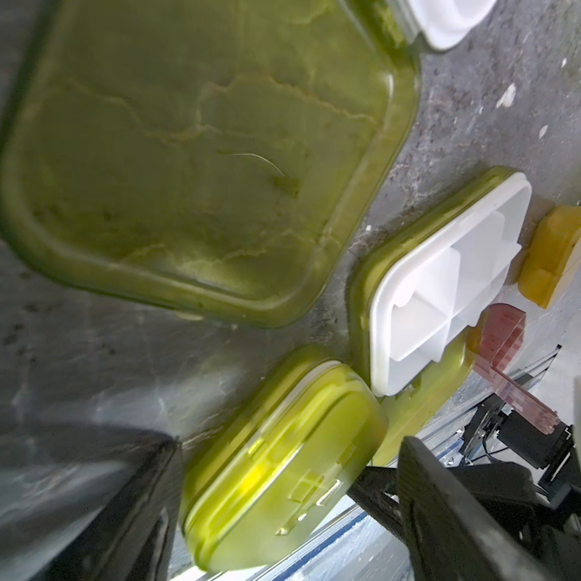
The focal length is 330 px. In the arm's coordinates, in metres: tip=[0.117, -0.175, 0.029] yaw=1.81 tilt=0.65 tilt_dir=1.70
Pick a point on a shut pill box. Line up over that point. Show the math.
Shut pill box: at (267, 483)
Where the gripper would land: (286, 458)
Offset right in the picture ≈ -0.007 m
Offset up in the picture ≈ -0.005 m
Picture right, in the arm's axes = (cos(yaw), sin(yaw)) = (cos(1.81), sin(1.81)) = (-0.237, 0.972)
Picture up, in the arm's axes = (-sin(yaw), cos(yaw)) = (-0.972, -0.237)
Move = offset right · picture right + offset up · picture up = -0.007 · (-0.237, 0.972) + (-0.005) · (-0.972, -0.237) = (0.007, -0.006) m
Goal = tip + move = (0.117, -0.175) + (0.007, -0.006) = (0.124, -0.181) m
Length of the move = √(0.007² + (-0.006)²) = 0.009 m
Lined up before the move (within 0.02 m)? 0.009 < 0.02, so yes
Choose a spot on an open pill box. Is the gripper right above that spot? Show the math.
Open pill box: at (453, 282)
Where the gripper would land: (286, 458)
Offset right in the picture ≈ 0.076 m
Offset up in the picture ≈ 0.030 m
Picture right, in the arm's axes = (cos(yaw), sin(yaw)) = (cos(1.81), sin(1.81)) = (-0.237, 0.972)
Picture up, in the arm's axes = (-sin(yaw), cos(yaw)) = (-0.972, -0.237)
Move = offset right · picture right + offset up · picture up = 0.076 · (-0.237, 0.972) + 0.030 · (-0.972, -0.237) = (-0.047, 0.067) m
Goal = tip + move = (0.117, -0.175) + (-0.047, 0.067) = (0.070, -0.108) m
Length of the move = √((-0.047)² + 0.067²) = 0.082 m
Lined up (within 0.02 m)? 0.082 ≥ 0.02, so no
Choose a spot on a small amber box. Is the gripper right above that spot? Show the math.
Small amber box: at (559, 252)
Where the gripper would land: (286, 458)
Offset right in the picture ≈ 0.216 m
Offset up in the picture ≈ -0.001 m
Picture right, in the arm's axes = (cos(yaw), sin(yaw)) = (cos(1.81), sin(1.81)) = (-0.237, 0.972)
Picture up, in the arm's axes = (-sin(yaw), cos(yaw)) = (-0.972, -0.237)
Move = offset right · picture right + offset up · picture up = 0.216 · (-0.237, 0.972) + (-0.001) · (-0.972, -0.237) = (-0.050, 0.210) m
Goal = tip + move = (0.117, -0.175) + (-0.050, 0.210) = (0.067, 0.035) m
Length of the move = √((-0.050)² + 0.210²) = 0.216 m
Lined up (within 0.02 m)? 0.216 ≥ 0.02, so no
